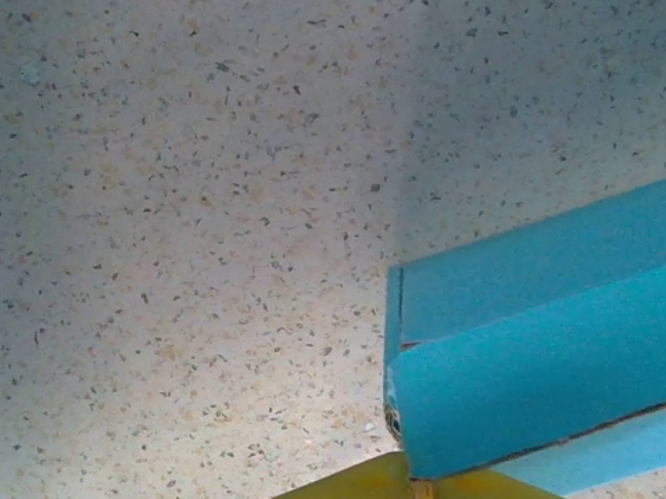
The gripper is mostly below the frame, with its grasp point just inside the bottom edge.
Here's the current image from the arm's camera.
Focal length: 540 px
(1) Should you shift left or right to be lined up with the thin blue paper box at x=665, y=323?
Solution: Right
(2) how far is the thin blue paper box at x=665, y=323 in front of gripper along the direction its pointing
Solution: 0.5 in
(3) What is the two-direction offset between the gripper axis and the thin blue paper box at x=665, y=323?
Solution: Right: 1.6 in / up: 1.0 in
